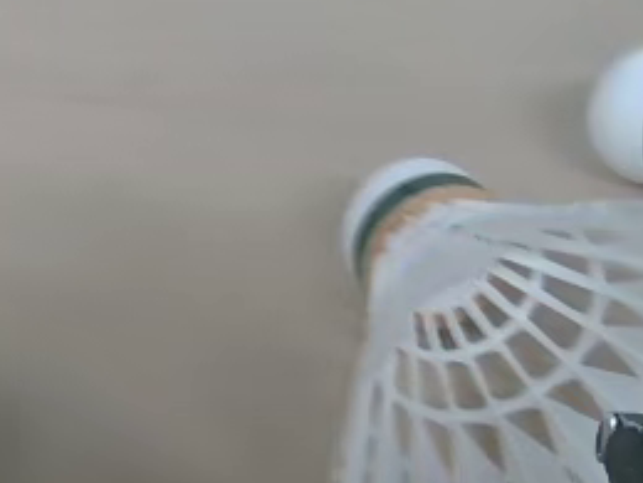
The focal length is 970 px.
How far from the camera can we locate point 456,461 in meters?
0.15

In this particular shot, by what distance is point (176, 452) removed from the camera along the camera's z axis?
0.534 ft

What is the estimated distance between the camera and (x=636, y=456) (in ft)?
0.32

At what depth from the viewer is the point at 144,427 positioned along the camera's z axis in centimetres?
16.7

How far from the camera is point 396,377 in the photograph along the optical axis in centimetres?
15.9

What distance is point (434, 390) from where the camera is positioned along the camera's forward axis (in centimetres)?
15.6

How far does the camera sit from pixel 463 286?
163mm
